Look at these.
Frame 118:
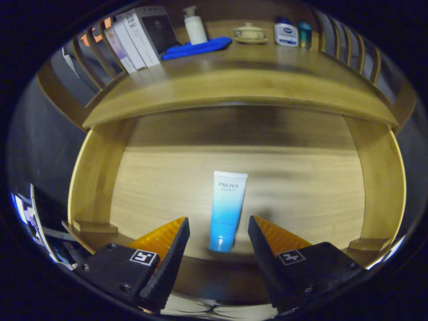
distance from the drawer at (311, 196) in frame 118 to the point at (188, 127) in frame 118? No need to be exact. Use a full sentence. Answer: The direct distance between the drawer at (311, 196) in frame 118 and the point at (188, 127) in frame 118 works out to 26 cm.
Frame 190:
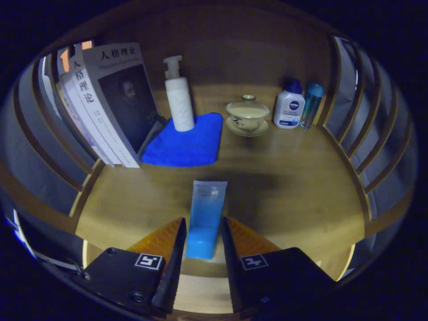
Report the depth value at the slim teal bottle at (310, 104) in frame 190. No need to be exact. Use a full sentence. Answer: Relative to the camera, the slim teal bottle at (310, 104) in frame 190 sits at a depth of 24 cm.
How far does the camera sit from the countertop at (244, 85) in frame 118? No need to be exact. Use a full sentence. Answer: The depth of the countertop at (244, 85) in frame 118 is 13 cm.
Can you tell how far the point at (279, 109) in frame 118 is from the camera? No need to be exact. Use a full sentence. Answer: The depth of the point at (279, 109) in frame 118 is 26 cm.
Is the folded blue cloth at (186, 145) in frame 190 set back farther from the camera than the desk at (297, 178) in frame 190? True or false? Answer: True.
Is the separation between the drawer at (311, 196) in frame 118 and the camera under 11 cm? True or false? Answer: False.
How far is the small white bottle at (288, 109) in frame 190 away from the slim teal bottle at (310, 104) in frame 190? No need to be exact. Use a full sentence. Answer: Going straight from the small white bottle at (288, 109) in frame 190 to the slim teal bottle at (310, 104) in frame 190 covers 7 cm.
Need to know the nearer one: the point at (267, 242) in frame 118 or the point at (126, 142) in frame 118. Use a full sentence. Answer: Looking at the point at (267, 242) in frame 118 and the point at (126, 142) in frame 118, the camera sits closer to the point at (267, 242) in frame 118.
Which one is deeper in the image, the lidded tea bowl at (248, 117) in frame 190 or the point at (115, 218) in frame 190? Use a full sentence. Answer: Comparing how far the point at (115, 218) in frame 190 and the lidded tea bowl at (248, 117) in frame 190 are from the camera, the farther is the lidded tea bowl at (248, 117) in frame 190.
